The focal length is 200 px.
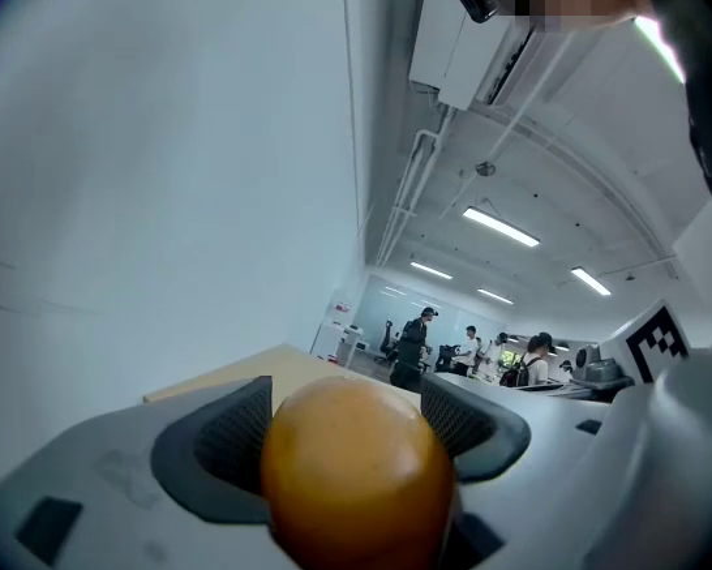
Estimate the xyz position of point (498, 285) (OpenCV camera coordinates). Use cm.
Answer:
(369.0, 1.4, 451.0)

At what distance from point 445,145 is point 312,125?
223.3cm

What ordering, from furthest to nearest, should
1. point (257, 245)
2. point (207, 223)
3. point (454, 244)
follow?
point (454, 244), point (257, 245), point (207, 223)

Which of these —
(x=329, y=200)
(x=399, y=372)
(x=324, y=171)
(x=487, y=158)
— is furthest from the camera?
(x=399, y=372)

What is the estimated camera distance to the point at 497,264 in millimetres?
4101

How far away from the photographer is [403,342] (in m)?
2.467

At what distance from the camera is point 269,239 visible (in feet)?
2.180

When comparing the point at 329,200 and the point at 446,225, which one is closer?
the point at 329,200

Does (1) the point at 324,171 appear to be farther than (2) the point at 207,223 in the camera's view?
Yes

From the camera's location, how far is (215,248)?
432 millimetres

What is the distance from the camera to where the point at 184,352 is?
1.360 ft

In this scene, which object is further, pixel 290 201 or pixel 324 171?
pixel 324 171

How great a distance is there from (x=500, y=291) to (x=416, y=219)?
2.924 meters

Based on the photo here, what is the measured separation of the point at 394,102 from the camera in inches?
58.93

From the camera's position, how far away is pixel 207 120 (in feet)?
0.834

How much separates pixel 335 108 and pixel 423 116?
1636 mm

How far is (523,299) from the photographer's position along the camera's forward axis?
440.4 cm

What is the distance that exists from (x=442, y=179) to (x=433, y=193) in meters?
0.411

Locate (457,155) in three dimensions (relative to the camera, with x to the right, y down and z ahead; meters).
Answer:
(1.305, -1.634, 2.096)

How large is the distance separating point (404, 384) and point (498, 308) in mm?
3935

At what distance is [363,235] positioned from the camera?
2.985 m

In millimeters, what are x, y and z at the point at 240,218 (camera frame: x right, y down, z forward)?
(-321, -186, 482)

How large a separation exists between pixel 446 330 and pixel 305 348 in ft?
12.325
